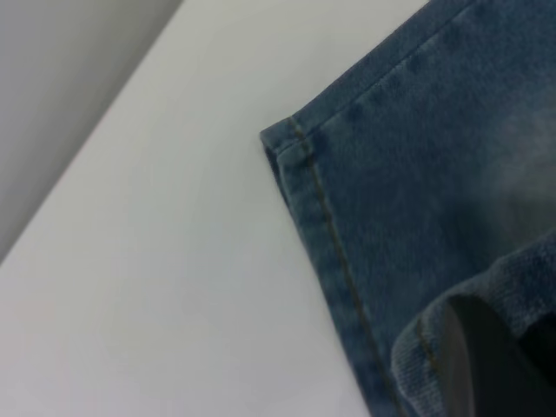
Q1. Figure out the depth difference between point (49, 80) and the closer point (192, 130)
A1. Approximately 8.0 centimetres

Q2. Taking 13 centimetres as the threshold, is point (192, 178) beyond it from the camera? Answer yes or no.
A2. Yes

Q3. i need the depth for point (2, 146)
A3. Approximately 34.9 centimetres

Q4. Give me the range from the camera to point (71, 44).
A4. Approximately 32.6 centimetres

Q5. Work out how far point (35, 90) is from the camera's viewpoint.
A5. Approximately 33.5 centimetres

